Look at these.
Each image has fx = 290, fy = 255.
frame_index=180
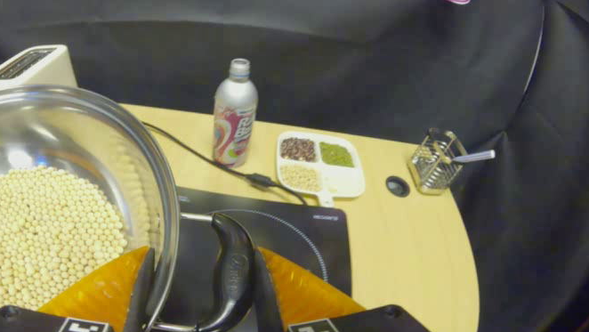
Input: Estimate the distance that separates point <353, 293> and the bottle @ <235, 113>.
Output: 33.3 centimeters.
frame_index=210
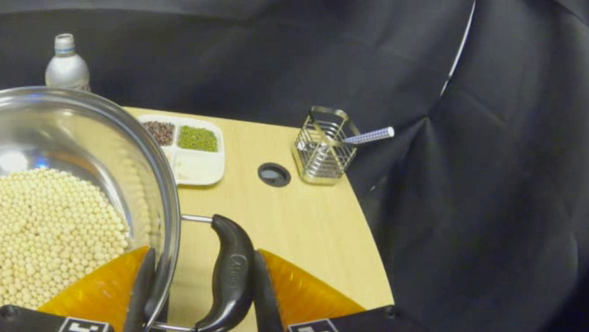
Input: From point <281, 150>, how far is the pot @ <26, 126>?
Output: 39.9 centimeters.
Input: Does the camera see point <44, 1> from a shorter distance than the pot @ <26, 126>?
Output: No.
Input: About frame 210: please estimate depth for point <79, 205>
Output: 16.5 centimeters.
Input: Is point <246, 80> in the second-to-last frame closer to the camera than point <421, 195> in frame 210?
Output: Yes.
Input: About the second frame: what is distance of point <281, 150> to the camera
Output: 50.4 centimeters.
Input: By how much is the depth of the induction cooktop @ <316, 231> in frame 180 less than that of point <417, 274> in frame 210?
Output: 40.8 centimeters.
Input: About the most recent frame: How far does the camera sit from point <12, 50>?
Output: 35.8 centimeters.
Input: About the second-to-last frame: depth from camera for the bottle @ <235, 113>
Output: 40.3 centimeters.
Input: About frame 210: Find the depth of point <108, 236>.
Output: 16.0 centimeters.
